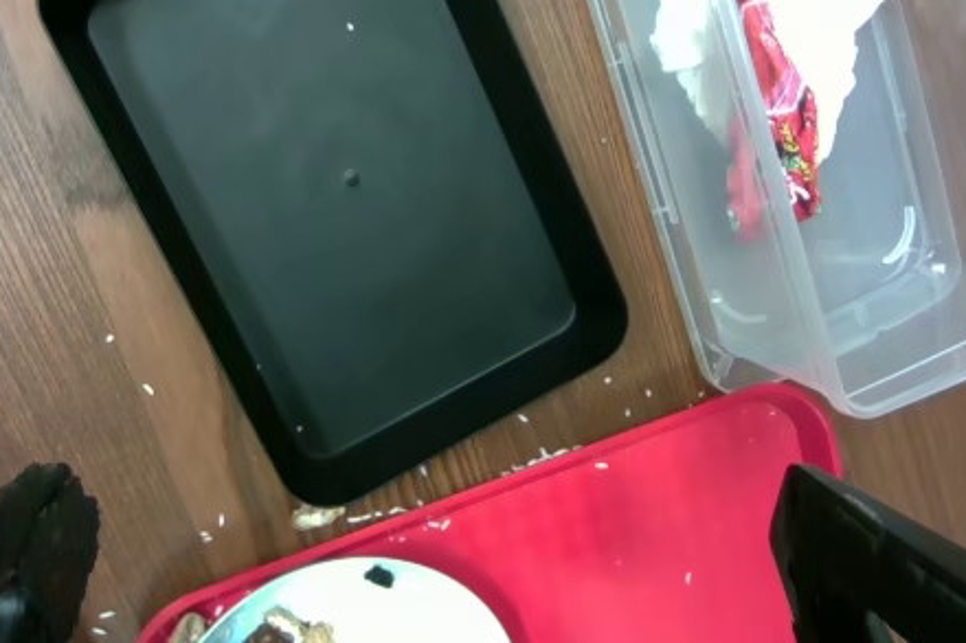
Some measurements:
<question>How far must the end effector move forward until its tips are level with the red tray located at column 604, row 545 in cm?</question>
<answer>21.6</answer>
<question>How far must the arm move sideways so the gripper is aligned with the red tray located at column 604, row 545 in cm?</question>
<answer>right: 9.7</answer>
<question>Am I supposed to move up or down in my camera frame to point at the red tray located at column 604, row 545?</question>
<answer>down</answer>
